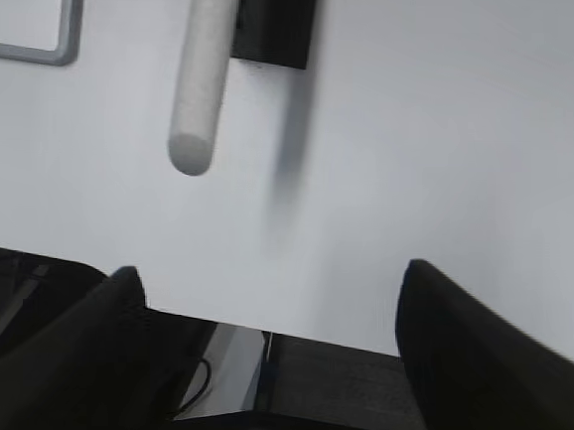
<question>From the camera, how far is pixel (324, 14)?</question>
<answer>33.7 centimeters</answer>
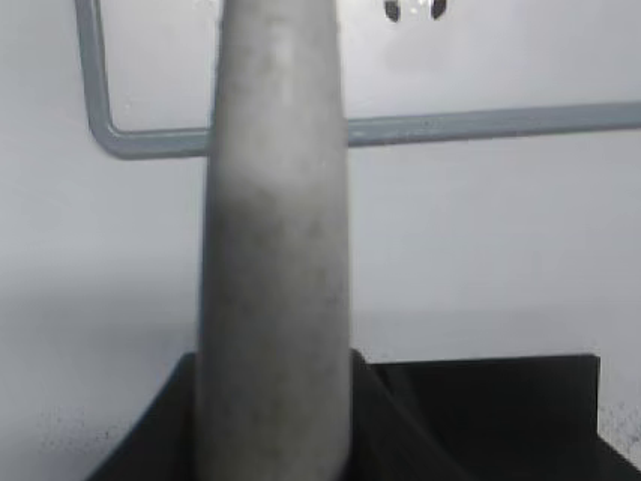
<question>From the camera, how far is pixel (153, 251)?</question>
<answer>27.0 centimeters</answer>
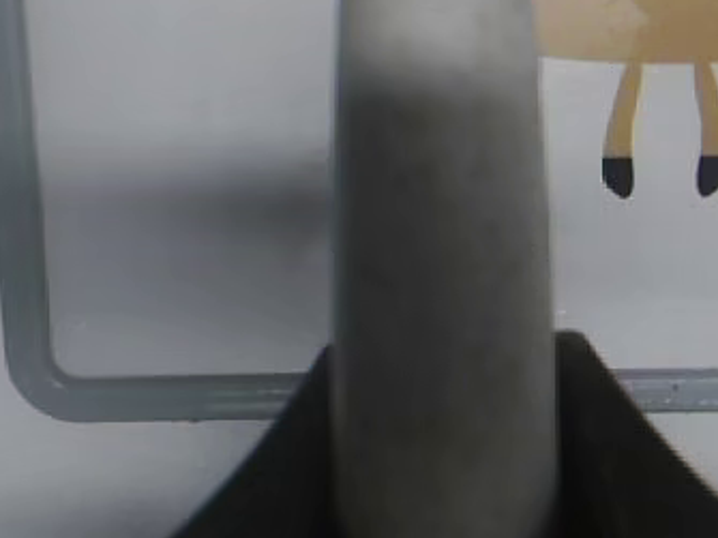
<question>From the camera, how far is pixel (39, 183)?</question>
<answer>19.3 centimeters</answer>
